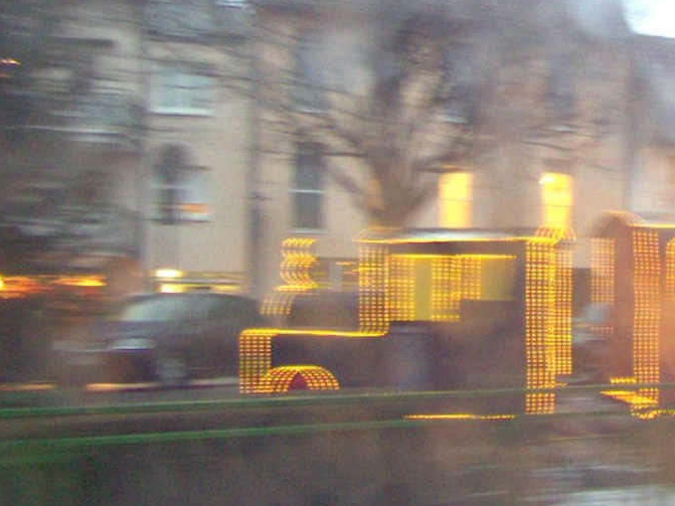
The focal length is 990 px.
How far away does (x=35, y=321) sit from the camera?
1236 cm

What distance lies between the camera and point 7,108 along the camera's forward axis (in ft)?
39.7

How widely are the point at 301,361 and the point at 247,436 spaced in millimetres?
6116

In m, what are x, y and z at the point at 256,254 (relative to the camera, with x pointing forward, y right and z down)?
(26.10, -1.97, 0.05)

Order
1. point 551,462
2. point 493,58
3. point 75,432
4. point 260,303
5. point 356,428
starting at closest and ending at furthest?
point 75,432, point 356,428, point 493,58, point 551,462, point 260,303

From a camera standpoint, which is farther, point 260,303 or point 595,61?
point 260,303

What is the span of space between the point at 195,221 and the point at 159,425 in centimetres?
2365

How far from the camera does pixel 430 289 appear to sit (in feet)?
33.2

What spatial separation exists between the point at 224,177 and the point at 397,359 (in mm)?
19288

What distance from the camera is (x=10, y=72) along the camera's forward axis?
40.7ft

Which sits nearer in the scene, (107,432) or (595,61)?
(107,432)

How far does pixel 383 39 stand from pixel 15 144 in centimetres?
616

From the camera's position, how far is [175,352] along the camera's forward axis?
53.7 ft

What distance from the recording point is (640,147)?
27.6 meters

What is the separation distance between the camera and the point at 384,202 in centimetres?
1445

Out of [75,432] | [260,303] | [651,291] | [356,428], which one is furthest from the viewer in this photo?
[260,303]

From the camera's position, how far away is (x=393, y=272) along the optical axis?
10.1 meters

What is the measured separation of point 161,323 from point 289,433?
10553 millimetres

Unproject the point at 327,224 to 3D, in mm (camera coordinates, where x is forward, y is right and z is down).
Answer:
(26289, -176, -700)

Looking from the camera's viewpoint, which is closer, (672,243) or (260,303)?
(672,243)

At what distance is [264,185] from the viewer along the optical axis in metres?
26.2

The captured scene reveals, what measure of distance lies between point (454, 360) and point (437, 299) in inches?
24.8

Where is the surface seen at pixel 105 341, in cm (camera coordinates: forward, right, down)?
(1575, -338, 128)
